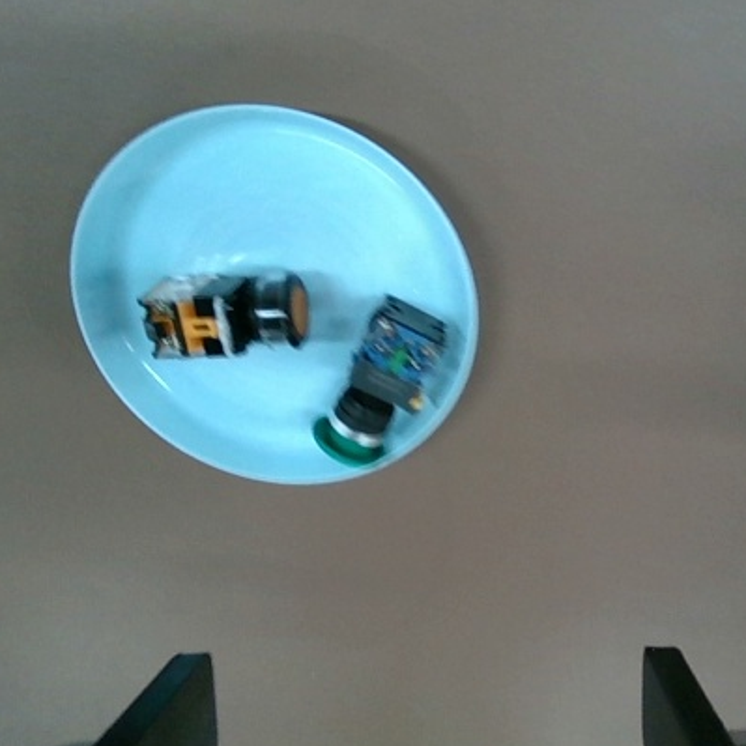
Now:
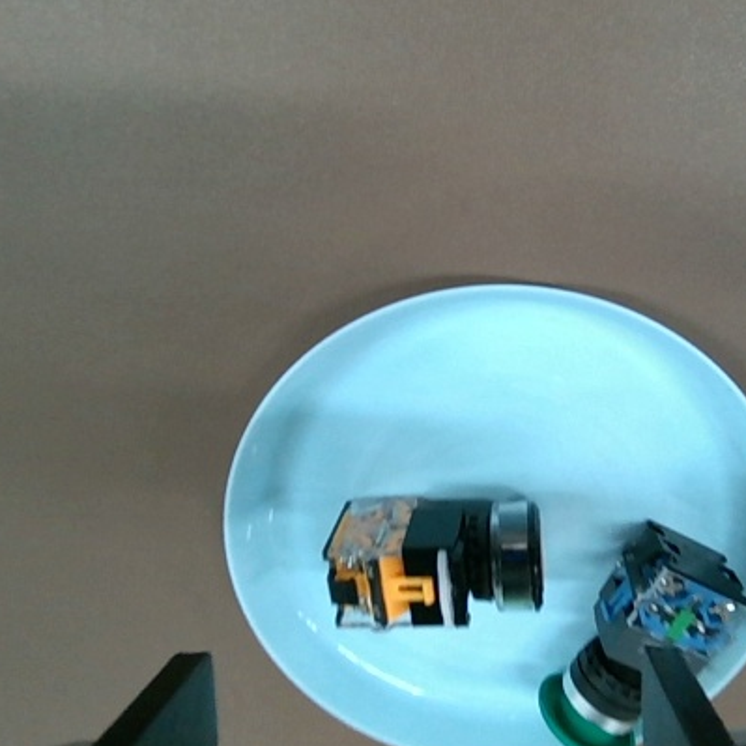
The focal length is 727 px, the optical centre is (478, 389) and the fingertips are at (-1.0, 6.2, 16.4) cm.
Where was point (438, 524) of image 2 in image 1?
[222, 284]
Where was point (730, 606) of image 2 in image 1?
[434, 349]
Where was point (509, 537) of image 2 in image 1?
[271, 293]
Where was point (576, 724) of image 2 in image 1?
[340, 443]
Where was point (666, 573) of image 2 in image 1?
[385, 321]
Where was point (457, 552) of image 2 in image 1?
[231, 300]
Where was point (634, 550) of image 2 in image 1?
[373, 314]
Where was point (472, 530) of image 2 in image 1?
[244, 287]
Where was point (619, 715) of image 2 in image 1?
[367, 430]
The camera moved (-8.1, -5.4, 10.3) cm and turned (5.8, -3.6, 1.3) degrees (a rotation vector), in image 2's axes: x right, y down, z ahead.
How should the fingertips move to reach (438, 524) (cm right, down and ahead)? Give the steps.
In image 1: (222, 284)
Lens distortion: small
Without the rotation = (222, 284) rotated by (-5.8, 3.6, -1.3) degrees = (273, 365)
Shift in x = 273 − 438 = -165 px
Pixels from centre = 273 − 478 = -205 px
Depth = (focal length × move right − pixels from centre × move ahead) ÷ shift = (727 × (-8.1) − (-205) × 10.3) ÷ (-165) = (-5888.7 − (-2111.5)) ÷ (-165) = -3777.2 ÷ (-165) = 22.9 cm
Right of the camera = (x − centre x) × depth ÷ focal length = (438 − 478) × 22.9 ÷ 727 = -1.3 cm
Down from the camera = (y − centre y) × depth ÷ focal length = (524 − 389) × 22.9 ÷ 727 = 4.3 cm
From the fingertips = (right, down, depth) − fingertips = (-1.3, 4.3, 22.9) − (-1.0, 6.2, 16.4) = (-0.3, -1.9, 6.5) cm
Between the fingers? no
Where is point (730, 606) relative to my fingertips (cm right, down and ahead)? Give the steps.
In image 1: (434, 349)
Lens distortion: small
Without the rotation = (434, 349) rotated by (-5.8, 3.6, -1.3) degrees = (480, 423)
Shift in x = 480 − 730 = -250 px
Pixels from centre = 480 − 478 = 2 px
Depth = (focal length × move right − pixels from centre × move ahead) ÷ shift = (727 × (-8.1) − 2 × 10.3) ÷ (-250) = (-5888.7 − 20.6) ÷ (-250) = -5909.3 ÷ (-250) = 23.6 cm
Right of the camera = (x − centre x) × depth ÷ focal length = (730 − 478) × 23.6 ÷ 727 = 8.2 cm
Down from the camera = (y − centre y) × depth ÷ focal length = (606 − 389) × 23.6 ÷ 727 = 7.0 cm
From the fingertips = (right, down, depth) − fingertips = (8.2, 7.0, 23.6) − (-1.0, 6.2, 16.4) = (9.2, 0.8, 7.2) cm
Between the fingers? no
